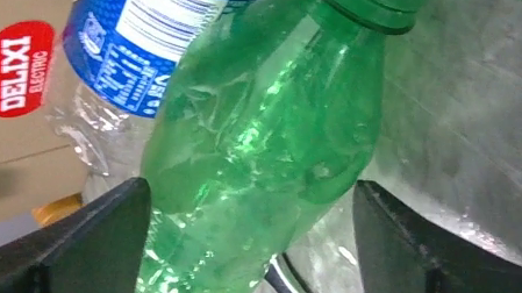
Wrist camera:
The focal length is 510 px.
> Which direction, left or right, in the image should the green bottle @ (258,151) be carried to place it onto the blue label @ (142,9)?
left
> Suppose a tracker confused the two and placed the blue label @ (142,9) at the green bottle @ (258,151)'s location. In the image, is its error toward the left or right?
right
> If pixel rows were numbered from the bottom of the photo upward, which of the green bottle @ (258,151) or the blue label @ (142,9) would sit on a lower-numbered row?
the green bottle
